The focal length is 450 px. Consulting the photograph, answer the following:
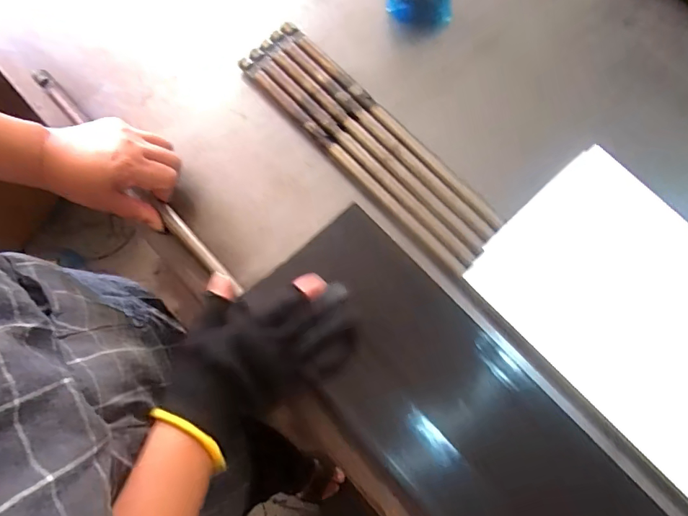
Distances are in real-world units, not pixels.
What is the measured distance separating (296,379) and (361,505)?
0.851 metres

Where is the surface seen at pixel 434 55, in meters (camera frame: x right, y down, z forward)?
(0.108, -0.243, 0.535)

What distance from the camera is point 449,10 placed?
52.4 cm

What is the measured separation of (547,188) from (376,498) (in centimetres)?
35.6

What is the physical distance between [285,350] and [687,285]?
0.460 metres

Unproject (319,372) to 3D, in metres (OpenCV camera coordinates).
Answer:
(-0.022, 0.106, 0.411)

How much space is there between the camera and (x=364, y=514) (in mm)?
1109

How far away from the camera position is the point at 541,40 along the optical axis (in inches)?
20.95

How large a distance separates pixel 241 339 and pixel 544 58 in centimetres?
46.6

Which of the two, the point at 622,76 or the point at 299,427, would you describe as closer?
the point at 622,76

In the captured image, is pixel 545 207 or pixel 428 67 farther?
pixel 428 67

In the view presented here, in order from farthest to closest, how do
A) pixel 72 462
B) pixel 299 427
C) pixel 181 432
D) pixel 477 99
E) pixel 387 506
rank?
pixel 299 427, pixel 477 99, pixel 387 506, pixel 181 432, pixel 72 462

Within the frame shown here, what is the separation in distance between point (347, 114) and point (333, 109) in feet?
0.057

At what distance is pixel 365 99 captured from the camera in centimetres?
49.5

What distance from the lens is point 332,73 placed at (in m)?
0.504

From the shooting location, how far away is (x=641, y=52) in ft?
1.679

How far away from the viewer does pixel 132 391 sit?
14.78 inches

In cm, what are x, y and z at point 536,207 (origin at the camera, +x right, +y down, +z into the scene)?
(20.3, -5.4, 47.4)

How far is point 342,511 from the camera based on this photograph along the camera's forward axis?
1114 millimetres

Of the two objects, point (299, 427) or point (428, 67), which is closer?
point (428, 67)

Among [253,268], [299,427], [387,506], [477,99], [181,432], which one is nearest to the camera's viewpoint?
[181,432]

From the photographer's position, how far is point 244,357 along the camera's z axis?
397 mm

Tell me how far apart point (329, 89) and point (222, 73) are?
1.311 feet
